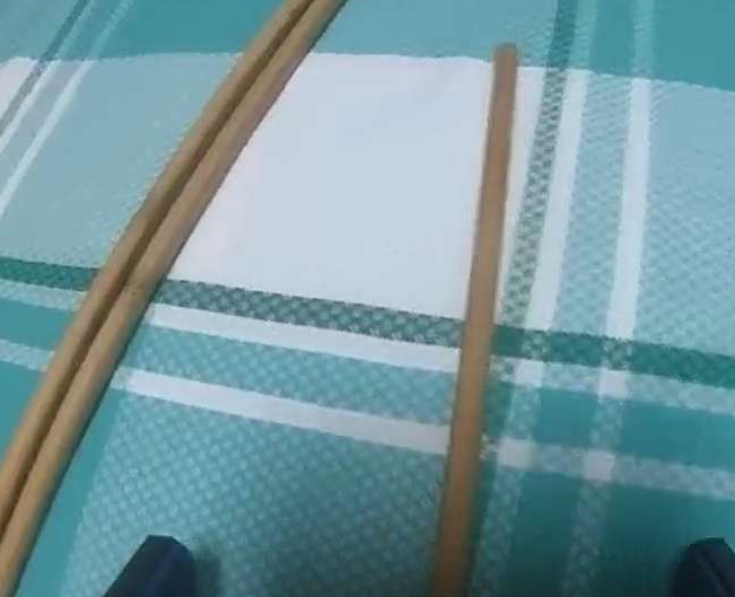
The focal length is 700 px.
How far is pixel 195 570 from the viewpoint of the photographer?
12.6cm

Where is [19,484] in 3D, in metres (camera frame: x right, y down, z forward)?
(-0.080, 0.040, 0.139)

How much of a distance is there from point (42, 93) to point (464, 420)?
17.4 centimetres

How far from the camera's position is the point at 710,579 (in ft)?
0.300

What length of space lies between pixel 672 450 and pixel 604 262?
42mm

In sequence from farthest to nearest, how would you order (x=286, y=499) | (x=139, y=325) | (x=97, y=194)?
(x=97, y=194) → (x=139, y=325) → (x=286, y=499)

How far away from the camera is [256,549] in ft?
0.412

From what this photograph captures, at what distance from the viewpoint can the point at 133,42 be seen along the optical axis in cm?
20.7

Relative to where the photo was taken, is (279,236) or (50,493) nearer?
(50,493)

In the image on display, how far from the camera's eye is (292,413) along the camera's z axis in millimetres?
137

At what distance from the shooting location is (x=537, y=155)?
0.156m

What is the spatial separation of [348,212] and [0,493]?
0.103 metres

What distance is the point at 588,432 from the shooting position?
12.4 cm

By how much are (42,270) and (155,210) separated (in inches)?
1.44

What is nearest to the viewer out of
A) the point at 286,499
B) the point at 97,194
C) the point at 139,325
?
the point at 286,499

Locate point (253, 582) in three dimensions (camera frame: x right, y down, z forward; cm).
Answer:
(-2.2, 5.3, 12.3)

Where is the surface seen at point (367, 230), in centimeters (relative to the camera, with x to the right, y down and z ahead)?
(0.0, -1.5, 15.5)

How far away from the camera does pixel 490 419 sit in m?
0.129

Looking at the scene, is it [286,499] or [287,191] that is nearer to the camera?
[286,499]

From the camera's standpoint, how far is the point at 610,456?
121 millimetres

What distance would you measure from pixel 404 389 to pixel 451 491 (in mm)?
23

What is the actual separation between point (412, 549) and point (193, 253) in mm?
85
